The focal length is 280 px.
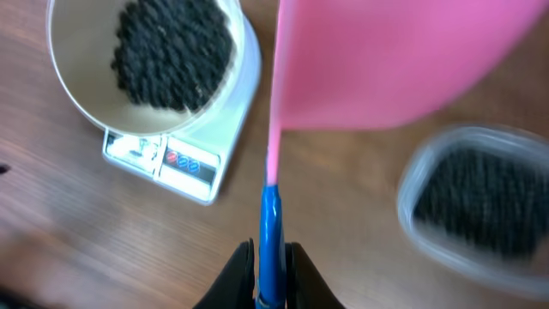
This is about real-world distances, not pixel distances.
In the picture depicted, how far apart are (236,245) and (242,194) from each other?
0.068 meters

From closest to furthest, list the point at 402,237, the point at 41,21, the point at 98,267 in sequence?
the point at 402,237, the point at 41,21, the point at 98,267

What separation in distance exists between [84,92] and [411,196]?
0.309 meters

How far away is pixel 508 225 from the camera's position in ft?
0.888

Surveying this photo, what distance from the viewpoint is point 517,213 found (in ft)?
0.879

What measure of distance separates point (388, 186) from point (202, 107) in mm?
225

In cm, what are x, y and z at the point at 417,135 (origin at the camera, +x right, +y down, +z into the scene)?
(16.1, -2.1, 30.6)

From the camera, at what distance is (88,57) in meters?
0.266

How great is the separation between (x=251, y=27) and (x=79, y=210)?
1.095 feet

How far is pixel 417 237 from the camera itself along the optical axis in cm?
24.7

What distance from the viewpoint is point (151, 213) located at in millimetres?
364

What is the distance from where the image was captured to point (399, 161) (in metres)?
0.312

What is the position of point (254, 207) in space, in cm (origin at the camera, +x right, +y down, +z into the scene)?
(-2.1, 6.6, 34.4)

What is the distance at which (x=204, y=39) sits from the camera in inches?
10.53

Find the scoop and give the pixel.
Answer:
(377, 60)

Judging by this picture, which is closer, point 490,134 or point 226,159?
point 490,134

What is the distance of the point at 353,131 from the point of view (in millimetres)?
315
